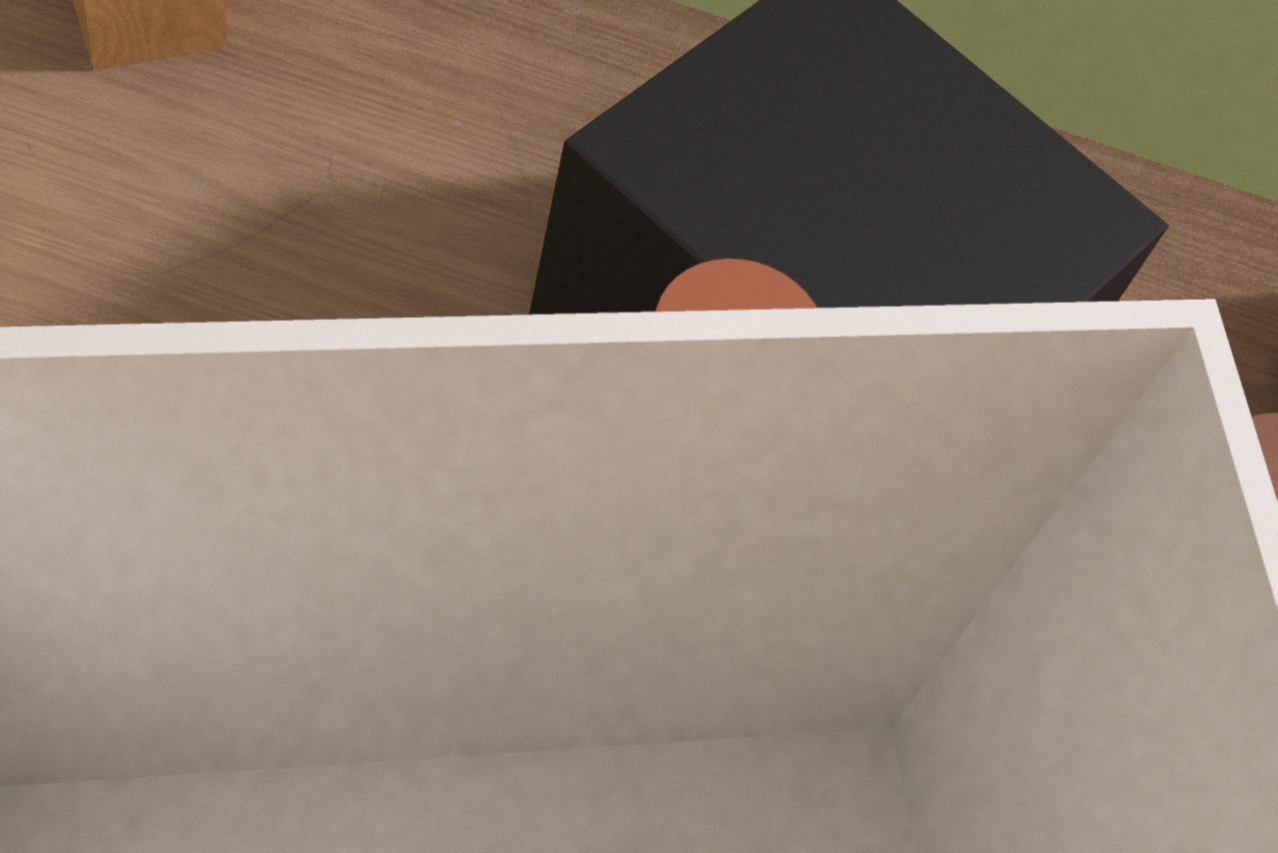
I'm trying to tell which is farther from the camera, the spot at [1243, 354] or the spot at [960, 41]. the spot at [960, 41]
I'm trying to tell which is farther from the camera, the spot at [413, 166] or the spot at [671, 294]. the spot at [413, 166]
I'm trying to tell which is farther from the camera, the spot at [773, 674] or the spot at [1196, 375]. the spot at [773, 674]
